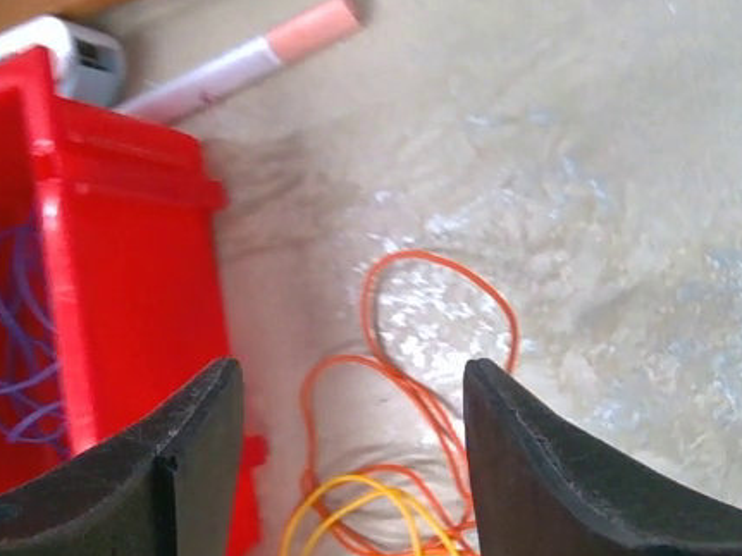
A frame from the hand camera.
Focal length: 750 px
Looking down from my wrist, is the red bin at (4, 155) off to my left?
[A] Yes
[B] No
[A] Yes
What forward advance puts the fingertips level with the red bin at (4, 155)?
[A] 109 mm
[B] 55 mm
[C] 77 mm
[A] 109 mm
